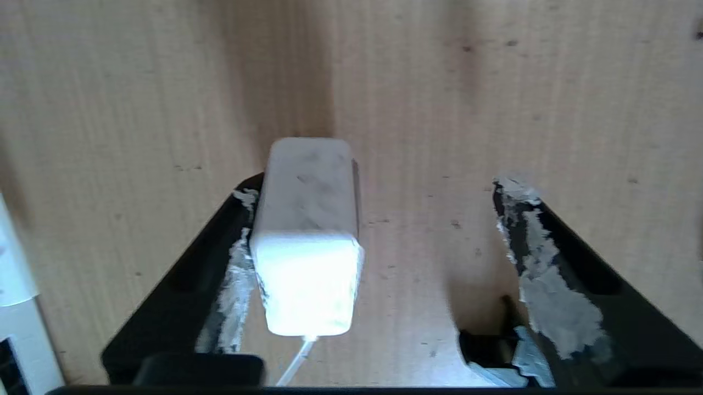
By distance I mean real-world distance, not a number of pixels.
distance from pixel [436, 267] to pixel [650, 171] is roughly 10.2cm
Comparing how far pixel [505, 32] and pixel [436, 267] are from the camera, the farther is pixel [436, 267].
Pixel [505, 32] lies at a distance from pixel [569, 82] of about 3.3cm.
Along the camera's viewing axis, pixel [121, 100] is 15.6cm out.
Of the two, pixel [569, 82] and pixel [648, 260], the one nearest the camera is pixel [569, 82].
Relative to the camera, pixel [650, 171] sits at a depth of 15.4cm.
